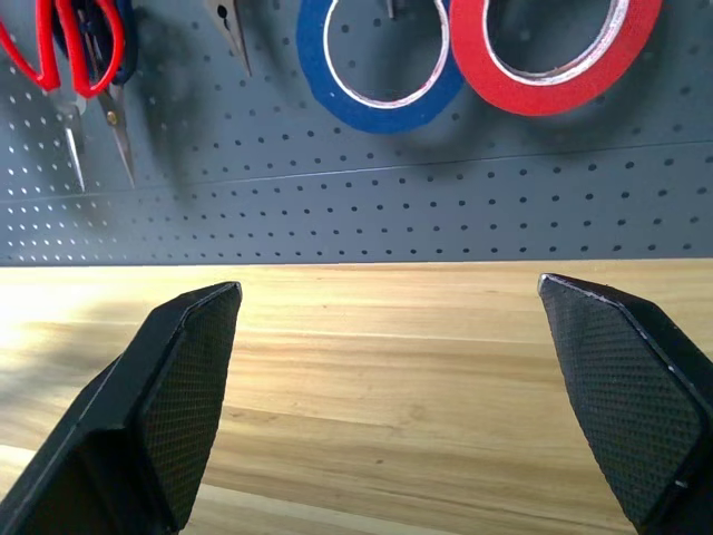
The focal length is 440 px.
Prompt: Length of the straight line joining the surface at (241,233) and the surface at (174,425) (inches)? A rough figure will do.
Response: approximately 17 inches

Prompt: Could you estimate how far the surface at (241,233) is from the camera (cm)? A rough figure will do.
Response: approximately 48 centimeters

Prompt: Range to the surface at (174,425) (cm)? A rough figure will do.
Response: approximately 7 centimeters

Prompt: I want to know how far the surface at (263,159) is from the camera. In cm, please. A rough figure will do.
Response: approximately 41 centimeters

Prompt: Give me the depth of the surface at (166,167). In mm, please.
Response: approximately 454 millimeters

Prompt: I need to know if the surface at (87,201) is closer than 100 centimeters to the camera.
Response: yes

